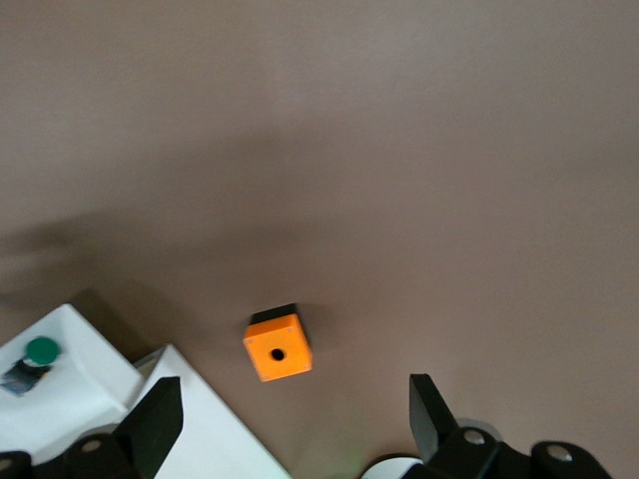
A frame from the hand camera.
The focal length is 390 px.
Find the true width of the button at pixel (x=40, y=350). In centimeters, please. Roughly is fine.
4 cm.
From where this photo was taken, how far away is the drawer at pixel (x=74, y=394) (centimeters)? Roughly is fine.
54 cm.
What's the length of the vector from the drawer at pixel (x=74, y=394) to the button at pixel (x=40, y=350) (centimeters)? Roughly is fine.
9 cm.
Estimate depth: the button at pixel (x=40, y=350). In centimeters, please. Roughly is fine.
49 cm.
